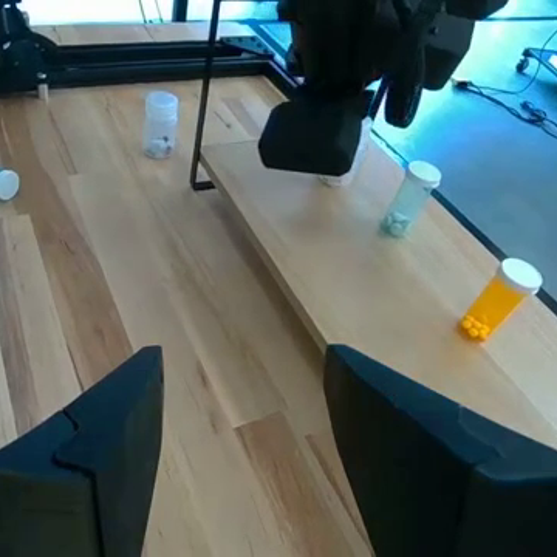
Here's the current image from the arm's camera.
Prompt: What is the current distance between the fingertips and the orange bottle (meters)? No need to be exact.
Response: 0.28 meters.

